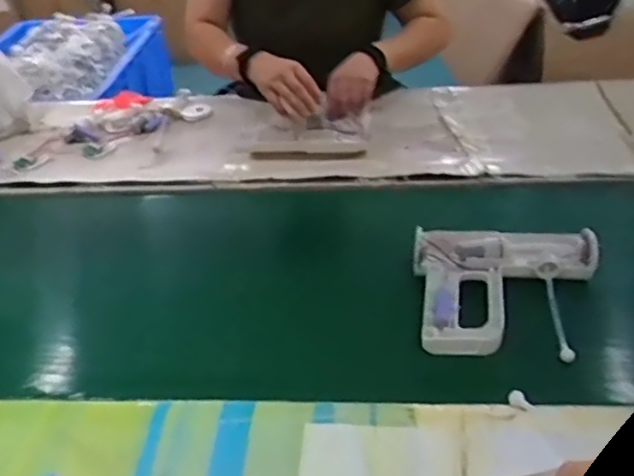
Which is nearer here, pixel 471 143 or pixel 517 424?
pixel 517 424

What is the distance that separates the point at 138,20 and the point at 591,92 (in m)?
1.181

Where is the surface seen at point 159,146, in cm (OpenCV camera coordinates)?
(-27.6, -16.0, 110.4)

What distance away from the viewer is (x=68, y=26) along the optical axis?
155.2 cm

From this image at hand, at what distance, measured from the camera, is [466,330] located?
2.217ft

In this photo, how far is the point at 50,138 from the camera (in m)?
1.149

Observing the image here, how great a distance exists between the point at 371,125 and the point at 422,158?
0.110 metres

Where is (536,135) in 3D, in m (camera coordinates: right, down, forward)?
(0.353, -0.164, 1.007)

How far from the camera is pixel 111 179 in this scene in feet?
3.319

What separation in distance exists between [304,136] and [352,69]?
14.4 centimetres

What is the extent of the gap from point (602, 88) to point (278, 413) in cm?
84.6

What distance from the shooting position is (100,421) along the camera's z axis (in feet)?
2.079

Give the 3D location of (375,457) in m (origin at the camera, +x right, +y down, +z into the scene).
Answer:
(0.053, 0.198, 0.571)

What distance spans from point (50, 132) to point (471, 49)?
845 millimetres

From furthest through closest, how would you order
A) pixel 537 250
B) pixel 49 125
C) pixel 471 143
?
pixel 49 125, pixel 471 143, pixel 537 250

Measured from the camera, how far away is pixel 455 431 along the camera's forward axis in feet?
1.943

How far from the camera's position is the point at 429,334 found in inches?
26.98

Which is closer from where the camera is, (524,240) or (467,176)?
(524,240)

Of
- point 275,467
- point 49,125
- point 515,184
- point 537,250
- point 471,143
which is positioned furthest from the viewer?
point 49,125

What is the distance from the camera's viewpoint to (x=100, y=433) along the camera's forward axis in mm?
622

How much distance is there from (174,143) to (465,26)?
0.608 metres

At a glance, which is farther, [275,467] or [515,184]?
[515,184]

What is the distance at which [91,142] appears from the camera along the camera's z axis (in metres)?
1.131
